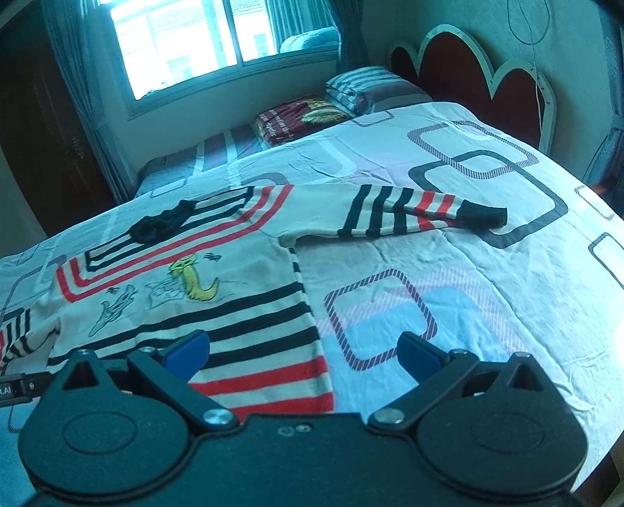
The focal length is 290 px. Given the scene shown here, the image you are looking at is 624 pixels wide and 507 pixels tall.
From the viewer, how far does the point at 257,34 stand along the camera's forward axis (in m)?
2.331

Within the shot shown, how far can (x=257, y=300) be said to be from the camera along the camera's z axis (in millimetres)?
345

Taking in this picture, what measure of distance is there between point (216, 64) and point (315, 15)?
1.693 metres

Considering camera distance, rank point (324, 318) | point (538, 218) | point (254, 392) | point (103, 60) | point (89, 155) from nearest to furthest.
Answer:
point (254, 392)
point (324, 318)
point (538, 218)
point (103, 60)
point (89, 155)

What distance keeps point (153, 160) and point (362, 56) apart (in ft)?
5.592

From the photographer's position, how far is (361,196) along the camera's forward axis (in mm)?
466

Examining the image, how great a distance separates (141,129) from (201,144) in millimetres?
482

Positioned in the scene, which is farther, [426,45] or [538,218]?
[426,45]

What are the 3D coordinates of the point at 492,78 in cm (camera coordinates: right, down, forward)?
(94.8, -94.6, 101.4)

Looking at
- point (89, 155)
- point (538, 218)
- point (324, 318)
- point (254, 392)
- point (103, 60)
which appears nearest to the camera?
point (254, 392)

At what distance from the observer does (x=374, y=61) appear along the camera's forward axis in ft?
5.782

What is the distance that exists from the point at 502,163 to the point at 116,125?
220.1 cm

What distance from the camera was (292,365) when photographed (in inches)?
10.89

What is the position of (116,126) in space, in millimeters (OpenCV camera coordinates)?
(-1347, -988, 1559)

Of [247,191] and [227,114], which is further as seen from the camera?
[227,114]

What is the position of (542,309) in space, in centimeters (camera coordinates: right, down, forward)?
(28.0, 5.3, 25.6)

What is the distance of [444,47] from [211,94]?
5.127ft

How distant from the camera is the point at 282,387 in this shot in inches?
10.29

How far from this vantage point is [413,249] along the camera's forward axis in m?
0.367

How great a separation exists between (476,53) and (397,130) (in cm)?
109.2

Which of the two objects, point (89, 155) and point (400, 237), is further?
point (89, 155)

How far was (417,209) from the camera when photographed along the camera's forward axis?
0.404 meters

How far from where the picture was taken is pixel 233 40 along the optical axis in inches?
60.54
